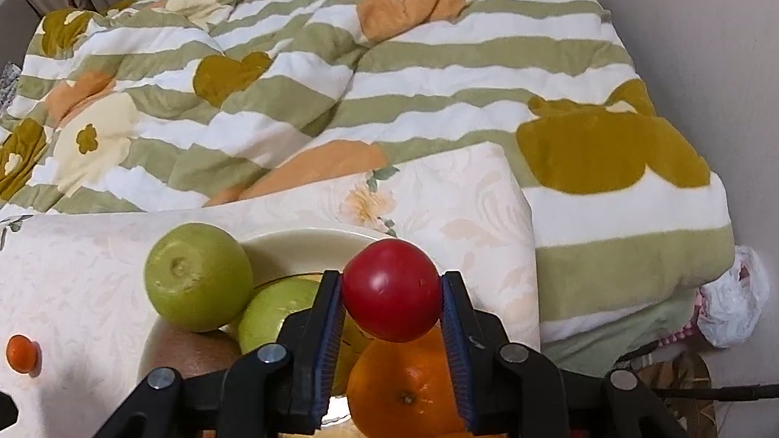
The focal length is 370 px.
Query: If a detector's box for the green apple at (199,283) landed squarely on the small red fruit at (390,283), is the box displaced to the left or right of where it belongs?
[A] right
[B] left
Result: A
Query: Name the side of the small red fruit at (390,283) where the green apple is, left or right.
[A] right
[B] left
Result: B
